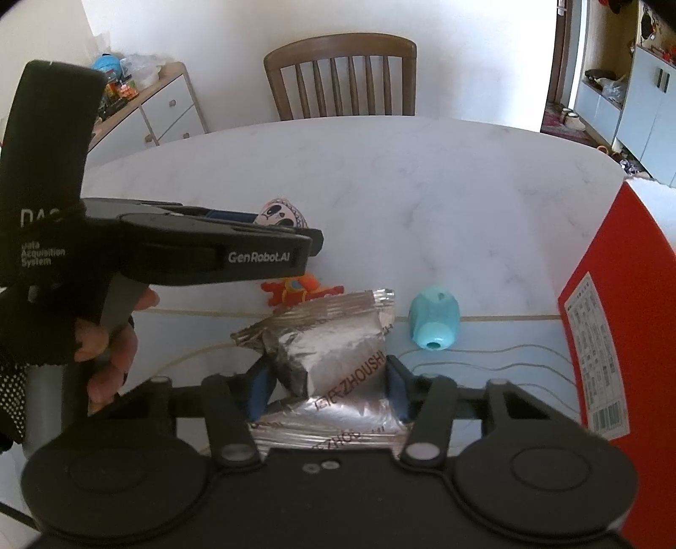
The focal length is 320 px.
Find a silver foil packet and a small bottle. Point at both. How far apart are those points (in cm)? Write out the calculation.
Silver foil packet: pixel (325, 346), depth ≈ 12.2 cm
Small bottle: pixel (435, 309), depth ≈ 17.1 cm
Offset across the image ≈ 6.2 cm
Depth offset = 17.1 − 12.2 = 4.9 cm
Distance = √(offset across the image² + depth offset²) = √(6.2² + 4.9²) = 7.9 cm
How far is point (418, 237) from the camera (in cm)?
23.2
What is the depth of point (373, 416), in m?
0.12
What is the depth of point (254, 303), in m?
0.22
